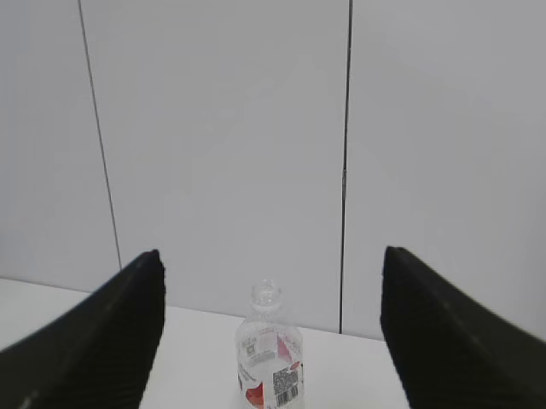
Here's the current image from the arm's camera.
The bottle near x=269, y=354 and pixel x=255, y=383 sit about 3.1 cm from each other.
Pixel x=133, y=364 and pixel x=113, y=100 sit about 58.9 cm from each other.
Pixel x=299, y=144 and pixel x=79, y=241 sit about 44.5 cm from each other.
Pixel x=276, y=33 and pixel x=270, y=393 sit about 40.6 cm from each other.
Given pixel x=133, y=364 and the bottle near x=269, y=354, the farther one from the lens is the bottle near x=269, y=354.
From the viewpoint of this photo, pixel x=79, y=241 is 74.2 cm away.
